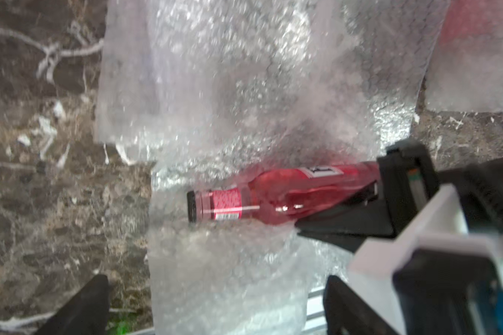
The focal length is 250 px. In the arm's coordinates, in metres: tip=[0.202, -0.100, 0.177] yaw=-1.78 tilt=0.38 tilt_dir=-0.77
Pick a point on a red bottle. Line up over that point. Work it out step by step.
Red bottle: pixel (287, 194)
Going straight down, the gripper lands at: (181, 173)
Gap right in the picture ≈ 0.095 m
Gap up in the picture ≈ -0.013 m
Picture right, in the arm's axes = (cos(yaw), sin(yaw)) = (cos(-1.78), sin(-1.78)) = (-0.208, -0.978)
Picture up, in the arm's axes = (-sin(yaw), cos(yaw)) = (0.978, -0.208)
Move = gap right * picture right + gap up * picture up = 0.095 * (-0.208, -0.978) + (-0.013) * (0.978, -0.208) = (-0.032, -0.090) m
Goal = tip + move = (0.202, -0.100) + (-0.032, -0.090) = (0.170, -0.190) m
Distance to move = sqrt((-0.032)^2 + (-0.090)^2) = 0.096 m
Already lined up (within 0.02 m)? 0.096 >= 0.02, so no
